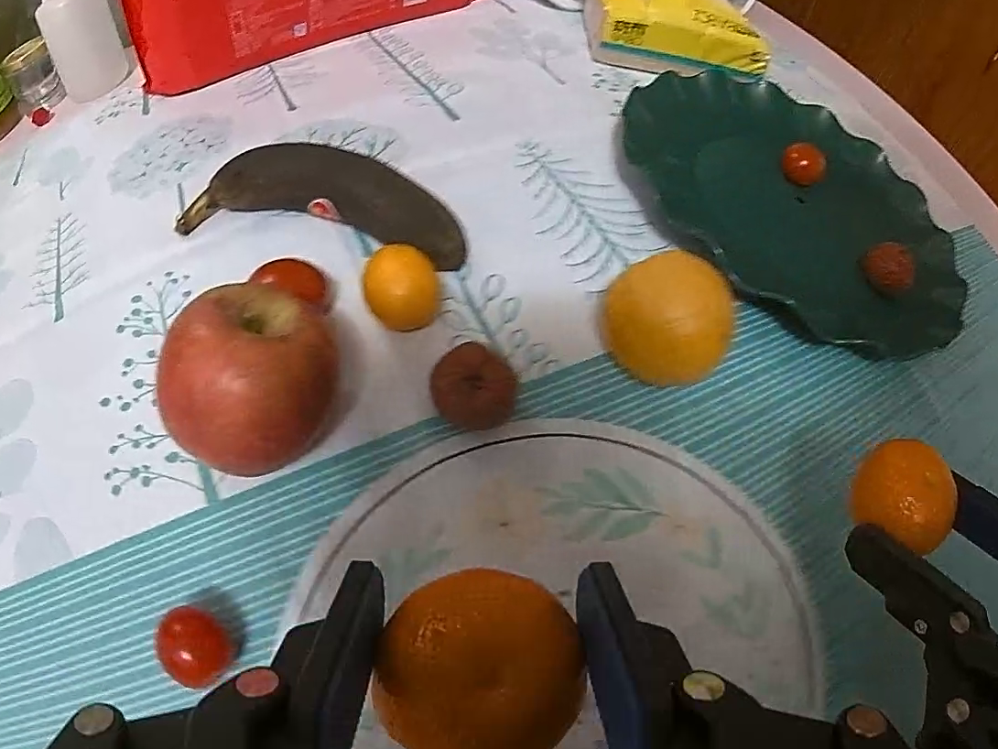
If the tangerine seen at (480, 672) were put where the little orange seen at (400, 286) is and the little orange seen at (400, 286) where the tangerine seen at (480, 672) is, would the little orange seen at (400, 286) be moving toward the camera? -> yes
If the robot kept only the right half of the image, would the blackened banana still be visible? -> no
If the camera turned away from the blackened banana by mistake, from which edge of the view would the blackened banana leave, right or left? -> left
